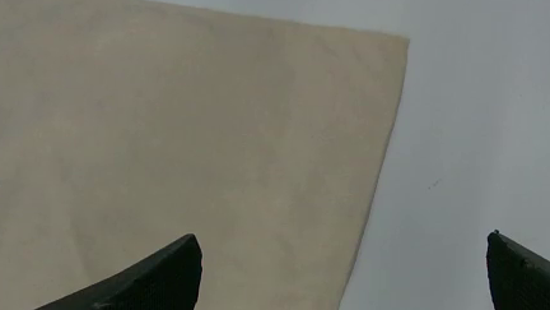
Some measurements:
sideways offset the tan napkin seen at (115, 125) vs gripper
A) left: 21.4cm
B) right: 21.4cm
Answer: A
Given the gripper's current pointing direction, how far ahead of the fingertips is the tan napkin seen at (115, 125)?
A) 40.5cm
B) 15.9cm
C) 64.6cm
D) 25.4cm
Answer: D
